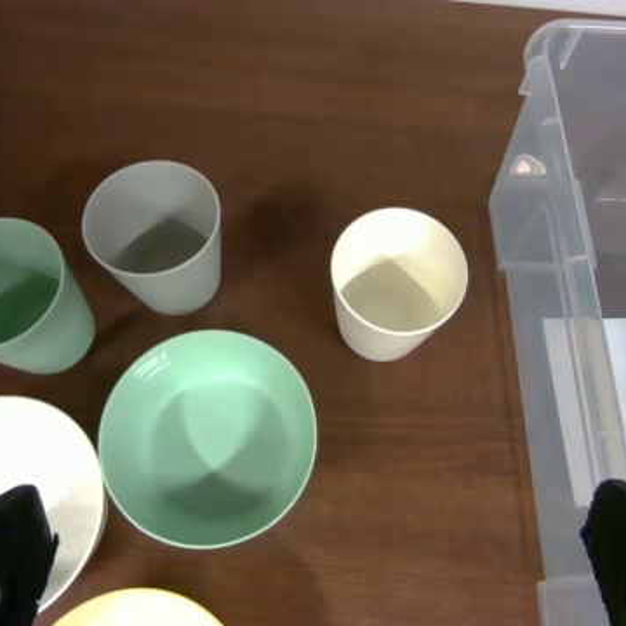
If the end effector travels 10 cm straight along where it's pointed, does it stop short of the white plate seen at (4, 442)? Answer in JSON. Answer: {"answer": true}
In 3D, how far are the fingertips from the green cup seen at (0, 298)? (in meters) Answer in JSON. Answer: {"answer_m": 0.334}
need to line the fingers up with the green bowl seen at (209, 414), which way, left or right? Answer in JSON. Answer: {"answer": "left"}
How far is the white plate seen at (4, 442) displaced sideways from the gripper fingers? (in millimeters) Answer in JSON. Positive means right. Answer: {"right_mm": -187}
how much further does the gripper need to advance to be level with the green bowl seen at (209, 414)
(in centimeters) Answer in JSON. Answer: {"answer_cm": 22.4}
